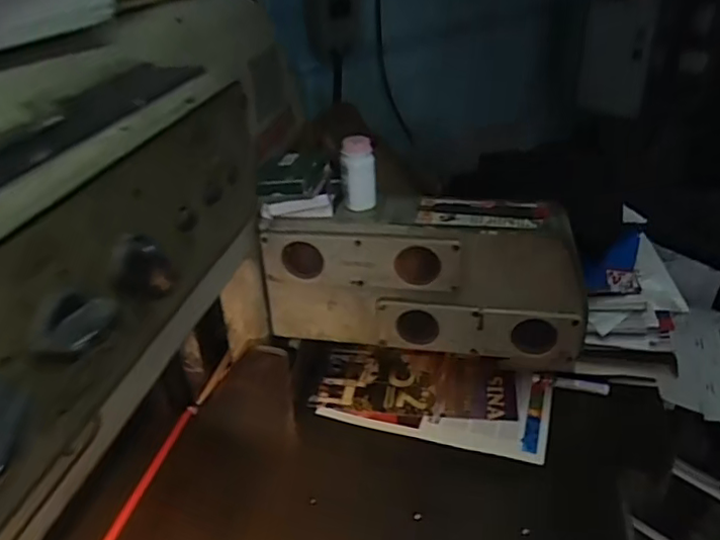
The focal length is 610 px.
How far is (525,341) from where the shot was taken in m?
0.724

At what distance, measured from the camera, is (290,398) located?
0.793 meters

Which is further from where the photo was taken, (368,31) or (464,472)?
(368,31)

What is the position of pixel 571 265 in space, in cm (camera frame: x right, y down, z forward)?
(23.6, -0.5, 68.2)

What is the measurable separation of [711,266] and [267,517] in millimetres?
1583

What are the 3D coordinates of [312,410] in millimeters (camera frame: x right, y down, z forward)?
(-63, 188, 823)

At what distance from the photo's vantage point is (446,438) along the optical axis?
2.554 feet

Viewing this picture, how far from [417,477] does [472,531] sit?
92 mm

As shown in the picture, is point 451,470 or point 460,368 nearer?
point 451,470

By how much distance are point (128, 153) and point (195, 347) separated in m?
0.576

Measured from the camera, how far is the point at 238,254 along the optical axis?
0.728 m

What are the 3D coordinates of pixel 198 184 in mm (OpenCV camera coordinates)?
(-108, -57, 409)

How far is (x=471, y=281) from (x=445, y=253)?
0.048 meters

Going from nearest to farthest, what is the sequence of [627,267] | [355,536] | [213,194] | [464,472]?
[213,194]
[355,536]
[464,472]
[627,267]

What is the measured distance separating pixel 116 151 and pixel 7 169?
0.205 ft

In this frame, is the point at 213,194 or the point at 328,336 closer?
the point at 213,194

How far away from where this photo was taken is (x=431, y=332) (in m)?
0.747

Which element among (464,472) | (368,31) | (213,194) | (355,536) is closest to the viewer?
(213,194)

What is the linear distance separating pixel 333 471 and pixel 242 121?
45.4cm

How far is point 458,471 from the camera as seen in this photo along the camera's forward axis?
74.2 cm

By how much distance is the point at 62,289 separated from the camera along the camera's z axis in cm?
27.7

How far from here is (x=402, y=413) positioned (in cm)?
81.8

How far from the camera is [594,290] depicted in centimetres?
80.7
